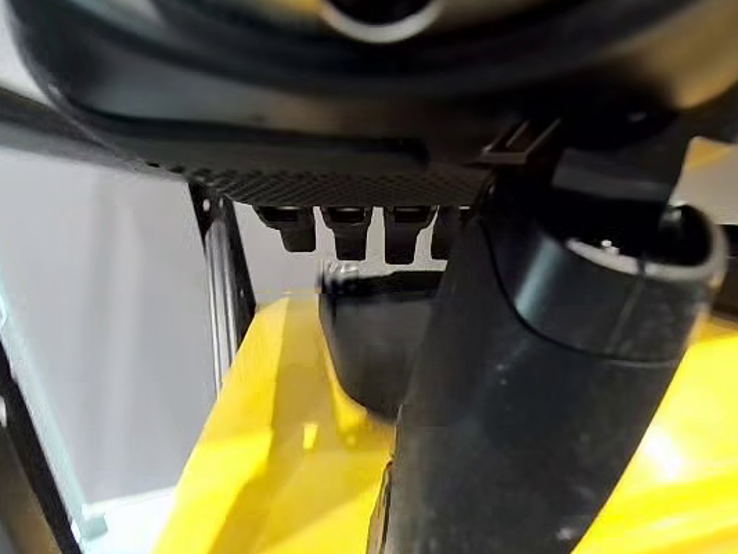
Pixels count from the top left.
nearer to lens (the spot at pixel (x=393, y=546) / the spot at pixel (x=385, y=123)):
the spot at pixel (x=385, y=123)
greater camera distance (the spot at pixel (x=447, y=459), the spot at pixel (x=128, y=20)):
the spot at pixel (x=447, y=459)
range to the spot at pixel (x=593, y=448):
65 mm
